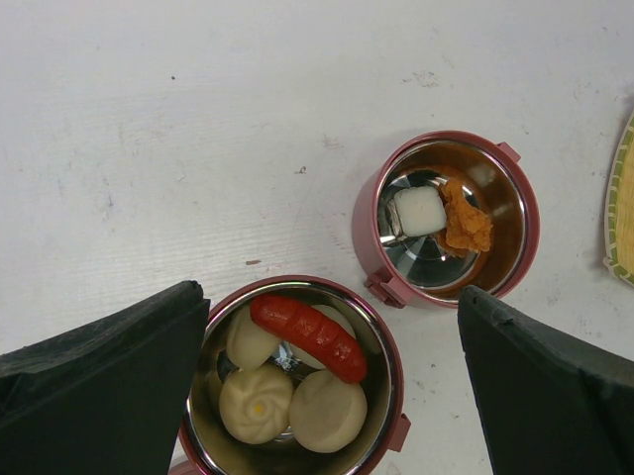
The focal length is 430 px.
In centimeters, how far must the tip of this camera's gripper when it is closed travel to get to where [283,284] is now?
13.8

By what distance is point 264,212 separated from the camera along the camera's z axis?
37.9 centimetres

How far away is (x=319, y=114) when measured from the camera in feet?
1.310

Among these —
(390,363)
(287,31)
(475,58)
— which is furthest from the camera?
(475,58)

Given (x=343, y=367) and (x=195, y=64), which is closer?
(x=343, y=367)

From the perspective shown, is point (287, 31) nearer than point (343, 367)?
No

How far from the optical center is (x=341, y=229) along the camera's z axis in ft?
1.268

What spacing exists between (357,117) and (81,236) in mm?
258

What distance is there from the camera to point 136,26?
0.386m

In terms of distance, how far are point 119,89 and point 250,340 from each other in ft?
0.800

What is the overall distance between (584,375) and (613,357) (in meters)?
0.017

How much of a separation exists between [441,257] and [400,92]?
16.6cm

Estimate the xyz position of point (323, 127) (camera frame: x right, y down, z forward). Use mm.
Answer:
(7, -102, 398)

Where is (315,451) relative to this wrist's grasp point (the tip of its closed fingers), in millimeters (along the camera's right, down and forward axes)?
(-5, 130, 146)

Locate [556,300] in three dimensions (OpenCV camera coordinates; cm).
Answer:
(23.7, 6.2, 40.7)

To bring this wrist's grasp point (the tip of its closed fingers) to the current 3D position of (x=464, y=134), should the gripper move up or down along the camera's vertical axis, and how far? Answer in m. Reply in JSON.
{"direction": "up", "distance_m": 0.103}

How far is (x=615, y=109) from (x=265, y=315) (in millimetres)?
444

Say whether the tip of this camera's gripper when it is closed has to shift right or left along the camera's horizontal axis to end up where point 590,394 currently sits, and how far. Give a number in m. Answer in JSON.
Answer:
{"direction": "right", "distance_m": 0.039}

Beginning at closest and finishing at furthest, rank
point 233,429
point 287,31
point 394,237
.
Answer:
point 233,429, point 394,237, point 287,31

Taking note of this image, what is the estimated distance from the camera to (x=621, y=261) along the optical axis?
1.320ft

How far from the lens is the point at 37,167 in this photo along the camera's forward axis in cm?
35.7

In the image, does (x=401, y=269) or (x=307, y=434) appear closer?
(x=307, y=434)

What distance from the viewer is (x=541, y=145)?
43.0cm

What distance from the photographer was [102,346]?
0.297 ft

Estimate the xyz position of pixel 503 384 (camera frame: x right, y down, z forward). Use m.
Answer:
(0.046, 0.036, 0.102)

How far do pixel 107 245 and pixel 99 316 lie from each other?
0.056 metres

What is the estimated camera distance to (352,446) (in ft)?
0.951
